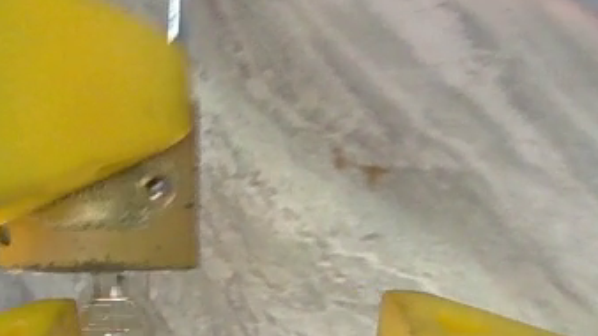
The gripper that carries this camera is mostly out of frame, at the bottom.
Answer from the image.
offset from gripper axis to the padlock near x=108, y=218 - left 0.7 inches / up 0.4 inches
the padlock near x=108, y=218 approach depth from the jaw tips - 0.5 inches
